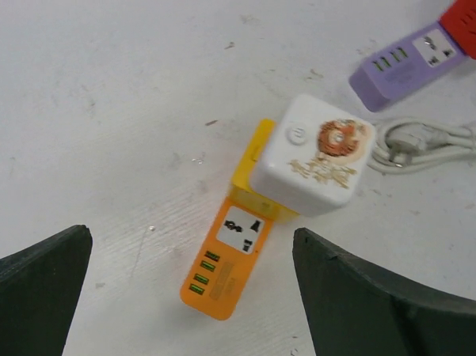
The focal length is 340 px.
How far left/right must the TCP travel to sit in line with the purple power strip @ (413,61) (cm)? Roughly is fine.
right by 21 centimetres
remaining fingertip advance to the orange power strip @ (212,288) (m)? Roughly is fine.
0.04 metres
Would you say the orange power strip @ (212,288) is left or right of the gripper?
right
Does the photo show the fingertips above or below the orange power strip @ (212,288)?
above
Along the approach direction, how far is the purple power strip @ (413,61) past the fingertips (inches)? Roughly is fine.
9 inches
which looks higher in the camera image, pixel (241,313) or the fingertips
the fingertips
